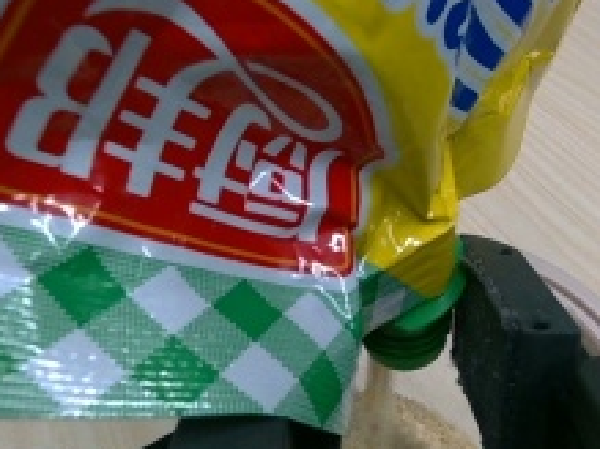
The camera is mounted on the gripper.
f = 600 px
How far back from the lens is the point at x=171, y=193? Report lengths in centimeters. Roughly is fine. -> The depth is 8 centimeters.
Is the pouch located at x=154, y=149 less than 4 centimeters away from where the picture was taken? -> No.
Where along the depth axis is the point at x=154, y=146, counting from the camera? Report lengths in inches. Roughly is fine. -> 3 inches, roughly.
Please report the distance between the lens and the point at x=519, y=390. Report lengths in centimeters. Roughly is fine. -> About 7 centimeters.
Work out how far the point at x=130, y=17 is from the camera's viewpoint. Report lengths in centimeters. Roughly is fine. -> Its depth is about 7 centimeters.
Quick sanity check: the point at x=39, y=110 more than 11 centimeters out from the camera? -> No.
